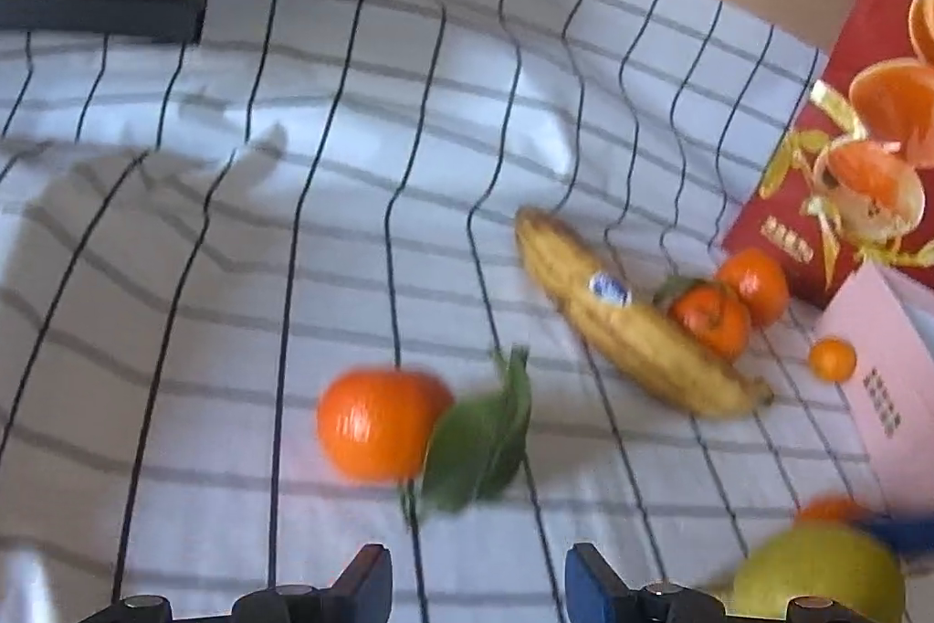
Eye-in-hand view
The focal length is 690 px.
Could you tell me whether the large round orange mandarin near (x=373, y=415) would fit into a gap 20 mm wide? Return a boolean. false
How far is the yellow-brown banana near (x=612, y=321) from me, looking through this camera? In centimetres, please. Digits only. 30.7
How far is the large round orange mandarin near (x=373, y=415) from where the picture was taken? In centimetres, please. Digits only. 20.6
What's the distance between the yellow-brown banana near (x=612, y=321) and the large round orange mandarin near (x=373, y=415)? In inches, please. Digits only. 5.6
